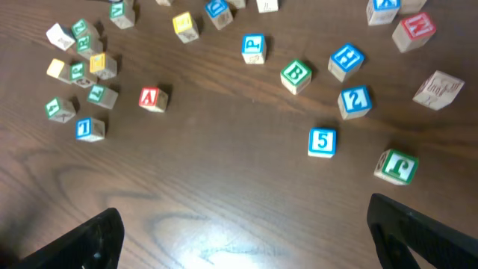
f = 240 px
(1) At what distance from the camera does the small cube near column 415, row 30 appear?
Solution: The small cube near column 415, row 30 sits 29.0 centimetres from the camera.
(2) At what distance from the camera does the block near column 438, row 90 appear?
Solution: The block near column 438, row 90 sits 26.9 centimetres from the camera.
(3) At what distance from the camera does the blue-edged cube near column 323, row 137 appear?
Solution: The blue-edged cube near column 323, row 137 sits 29.0 centimetres from the camera.
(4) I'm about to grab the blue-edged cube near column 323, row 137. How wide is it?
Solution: In reality, the blue-edged cube near column 323, row 137 is 3.0 centimetres wide.
